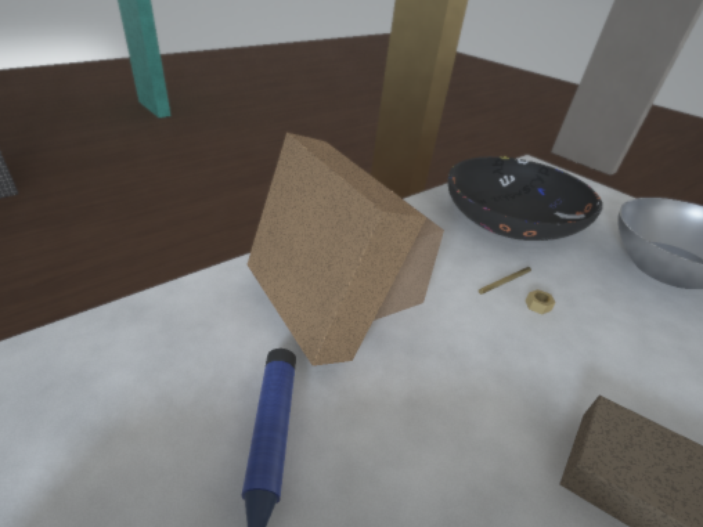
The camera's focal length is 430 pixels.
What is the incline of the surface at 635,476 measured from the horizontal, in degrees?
0

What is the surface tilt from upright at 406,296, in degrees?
0

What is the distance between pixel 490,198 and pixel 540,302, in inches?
7

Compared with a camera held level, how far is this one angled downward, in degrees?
36

